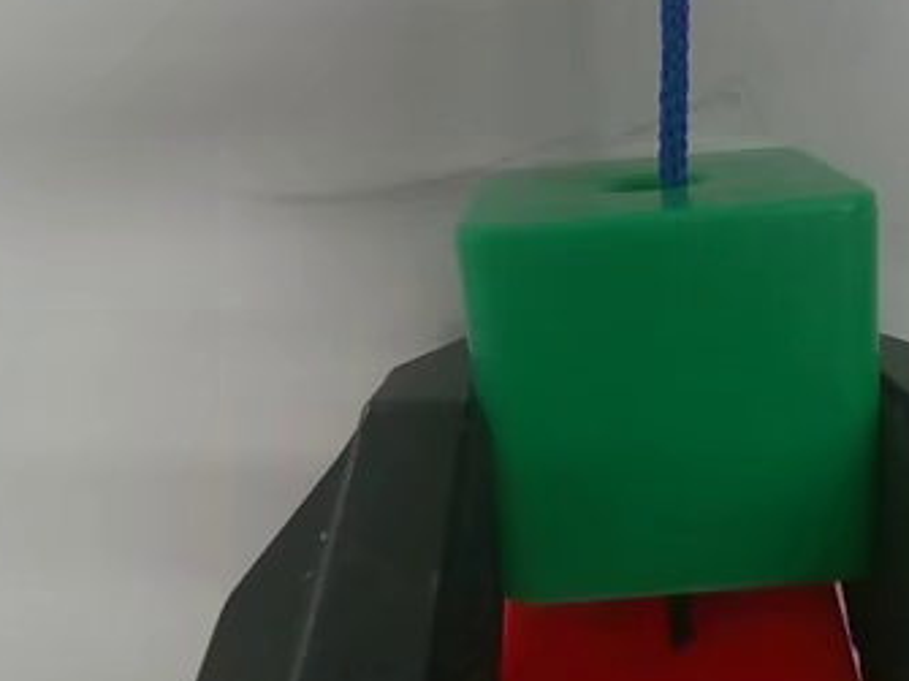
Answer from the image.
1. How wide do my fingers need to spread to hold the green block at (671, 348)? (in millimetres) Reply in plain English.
Maybe 28 mm.
